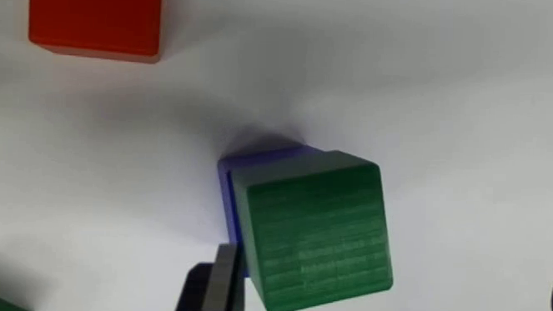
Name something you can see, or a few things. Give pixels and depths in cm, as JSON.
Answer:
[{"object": "green cube", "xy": [318, 236], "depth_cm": 20.3}]

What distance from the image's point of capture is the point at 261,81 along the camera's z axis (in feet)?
0.973

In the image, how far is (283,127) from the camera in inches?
11.86

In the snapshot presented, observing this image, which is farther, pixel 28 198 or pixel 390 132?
pixel 390 132

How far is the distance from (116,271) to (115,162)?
57mm

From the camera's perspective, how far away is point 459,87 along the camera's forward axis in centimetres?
31.8

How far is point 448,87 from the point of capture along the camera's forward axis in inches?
12.48

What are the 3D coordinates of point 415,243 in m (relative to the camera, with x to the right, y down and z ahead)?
(0.080, 0.051, 0.323)

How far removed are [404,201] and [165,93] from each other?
0.143 metres

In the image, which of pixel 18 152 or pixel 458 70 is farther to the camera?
pixel 458 70

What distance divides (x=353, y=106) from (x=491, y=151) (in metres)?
0.088

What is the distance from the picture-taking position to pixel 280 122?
0.301 m

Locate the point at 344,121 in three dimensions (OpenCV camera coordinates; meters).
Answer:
(0.037, -0.018, 0.307)

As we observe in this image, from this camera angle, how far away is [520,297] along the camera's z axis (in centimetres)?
34.1

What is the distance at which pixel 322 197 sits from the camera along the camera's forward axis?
202 mm

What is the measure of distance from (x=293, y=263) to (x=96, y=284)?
135 mm

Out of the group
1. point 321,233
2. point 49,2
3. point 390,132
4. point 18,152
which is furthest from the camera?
point 390,132

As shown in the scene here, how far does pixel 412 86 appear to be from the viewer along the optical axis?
313 mm
